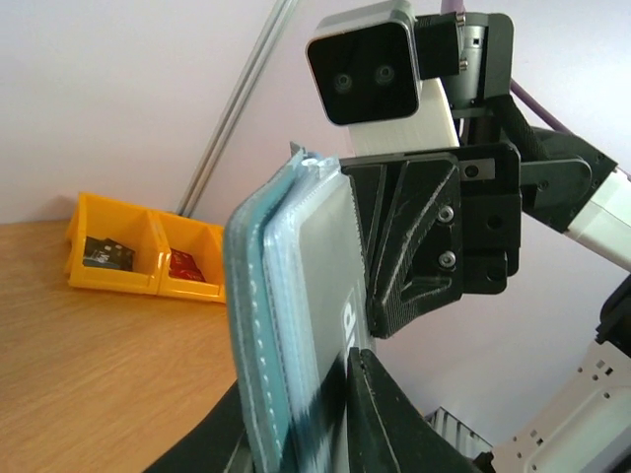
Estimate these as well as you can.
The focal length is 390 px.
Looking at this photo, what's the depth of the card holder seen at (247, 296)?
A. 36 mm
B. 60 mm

B. 60 mm

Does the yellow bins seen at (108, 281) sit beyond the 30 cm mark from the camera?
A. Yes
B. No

A. Yes

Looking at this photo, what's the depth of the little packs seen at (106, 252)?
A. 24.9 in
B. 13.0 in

A. 24.9 in

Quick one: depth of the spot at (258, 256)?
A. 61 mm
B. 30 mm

A. 61 mm

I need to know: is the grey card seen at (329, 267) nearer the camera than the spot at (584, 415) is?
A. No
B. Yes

B. Yes

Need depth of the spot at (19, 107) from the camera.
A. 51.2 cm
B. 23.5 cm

A. 51.2 cm

